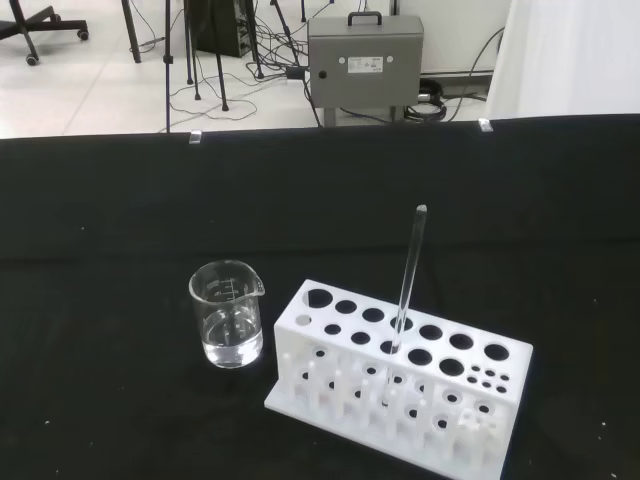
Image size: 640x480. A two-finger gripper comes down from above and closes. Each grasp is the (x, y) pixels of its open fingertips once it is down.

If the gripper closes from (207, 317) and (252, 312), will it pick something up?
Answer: No

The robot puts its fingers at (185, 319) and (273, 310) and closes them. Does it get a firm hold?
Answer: Yes

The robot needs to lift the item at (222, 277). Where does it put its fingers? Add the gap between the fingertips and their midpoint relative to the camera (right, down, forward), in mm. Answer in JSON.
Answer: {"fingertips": [[184, 308], [271, 293]], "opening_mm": 90, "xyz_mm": [-98, 62, 631]}

